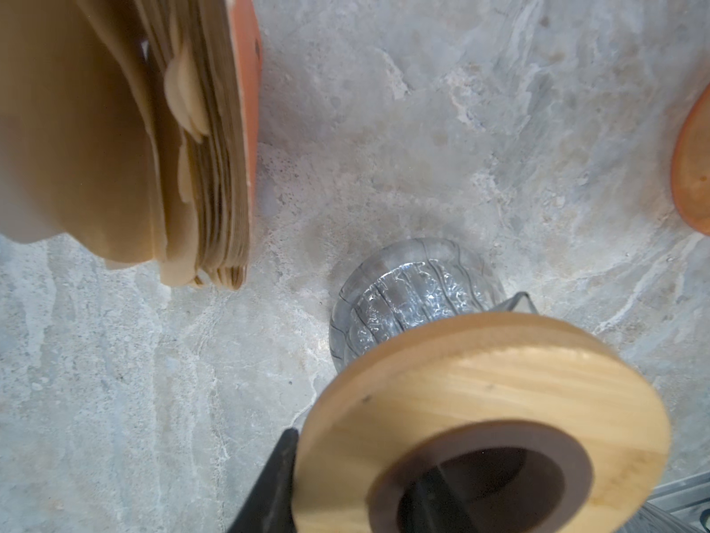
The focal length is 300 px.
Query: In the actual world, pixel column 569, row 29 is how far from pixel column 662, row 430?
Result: 7.0 in
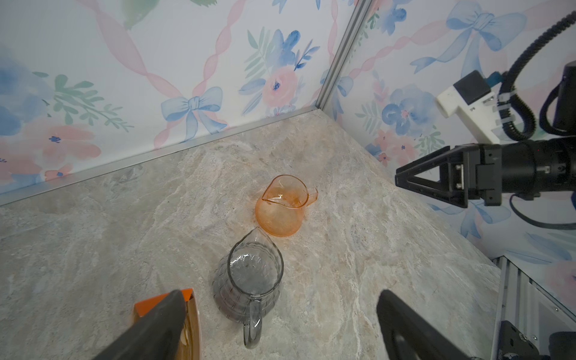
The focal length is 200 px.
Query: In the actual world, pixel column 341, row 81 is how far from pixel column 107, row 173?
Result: 29.0 in
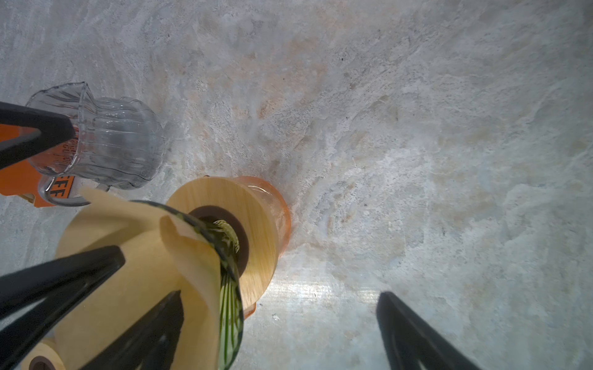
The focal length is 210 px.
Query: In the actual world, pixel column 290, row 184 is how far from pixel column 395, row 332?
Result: 6.8 in
